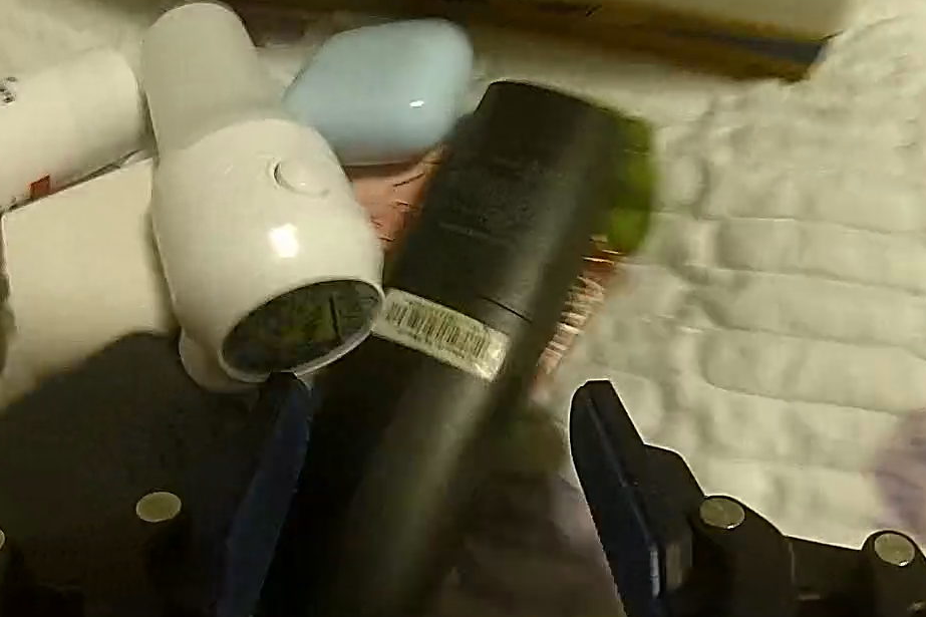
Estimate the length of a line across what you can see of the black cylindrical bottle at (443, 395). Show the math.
Physical span ≈ 3.3 cm
Endpoints: (349, 354), (506, 423)
Span in pixels = √((506 − 349)² + (423 − 354)²) = 171 px
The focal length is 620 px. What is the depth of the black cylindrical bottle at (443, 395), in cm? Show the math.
Depth = focal length × physical span / span in pixels = 620 × 3.3 / 171 = 12.0 cm
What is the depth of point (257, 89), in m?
0.132
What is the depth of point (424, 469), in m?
0.108
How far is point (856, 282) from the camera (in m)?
0.124
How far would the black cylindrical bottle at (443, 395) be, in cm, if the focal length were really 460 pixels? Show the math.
Depth = focal length × physical span / span in pixels = 460 × 3.3 / 171 = 8.9 cm
